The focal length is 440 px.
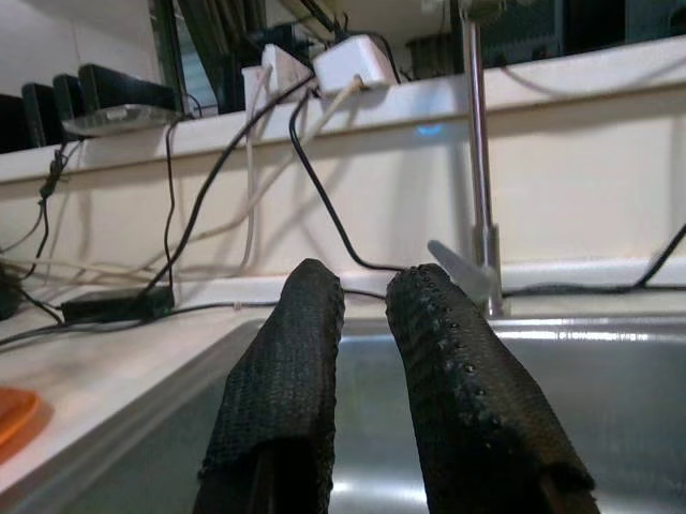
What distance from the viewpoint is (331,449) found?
0.066m

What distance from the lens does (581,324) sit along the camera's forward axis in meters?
0.371

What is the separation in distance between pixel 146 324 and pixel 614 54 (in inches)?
22.11

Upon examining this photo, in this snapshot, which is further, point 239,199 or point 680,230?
point 239,199

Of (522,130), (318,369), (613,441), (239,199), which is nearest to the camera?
(318,369)

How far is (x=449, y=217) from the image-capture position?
0.472m

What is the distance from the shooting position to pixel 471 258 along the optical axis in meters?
0.473

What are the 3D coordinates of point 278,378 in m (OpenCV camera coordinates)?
(-0.009, 0.018, 0.062)

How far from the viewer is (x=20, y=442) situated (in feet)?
0.939

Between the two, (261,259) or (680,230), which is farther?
(261,259)

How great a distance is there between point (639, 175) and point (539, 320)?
0.178 meters

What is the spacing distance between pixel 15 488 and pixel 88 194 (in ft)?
1.507

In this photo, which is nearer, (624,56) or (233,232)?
(624,56)

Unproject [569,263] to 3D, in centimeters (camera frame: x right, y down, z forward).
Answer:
(23.4, 1.4, 44.4)

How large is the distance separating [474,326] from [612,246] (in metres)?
0.443

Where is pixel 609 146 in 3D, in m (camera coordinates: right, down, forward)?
(0.258, -0.102, 0.416)

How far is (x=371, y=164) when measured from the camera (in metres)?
0.484

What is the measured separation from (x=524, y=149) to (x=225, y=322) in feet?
1.221

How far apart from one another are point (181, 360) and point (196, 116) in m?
0.310

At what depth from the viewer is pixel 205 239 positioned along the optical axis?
1.846 feet

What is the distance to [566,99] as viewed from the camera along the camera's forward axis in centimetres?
39.7

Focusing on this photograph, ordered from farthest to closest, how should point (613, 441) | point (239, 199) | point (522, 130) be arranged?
point (239, 199) > point (522, 130) > point (613, 441)

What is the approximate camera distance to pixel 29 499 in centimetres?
22.9
